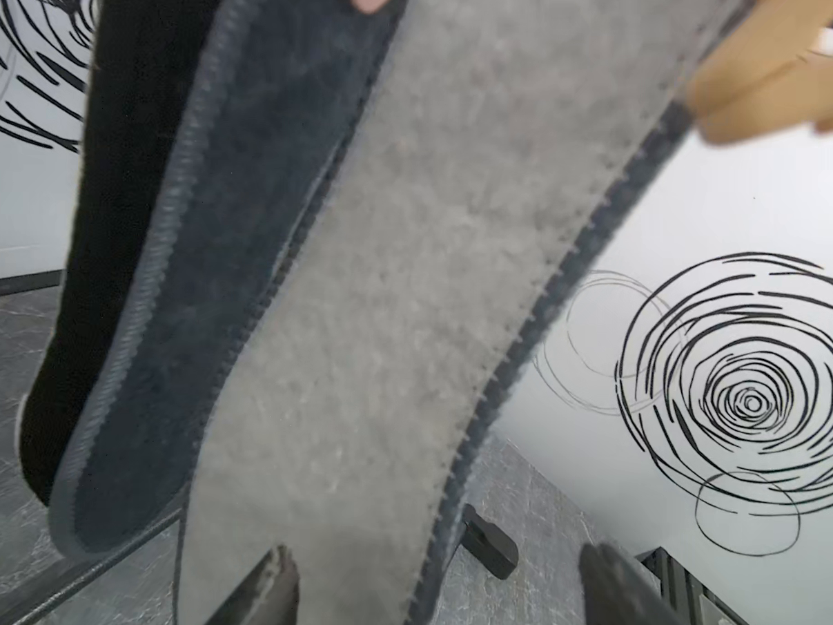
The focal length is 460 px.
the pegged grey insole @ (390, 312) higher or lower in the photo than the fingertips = higher
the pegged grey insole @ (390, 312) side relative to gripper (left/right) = left
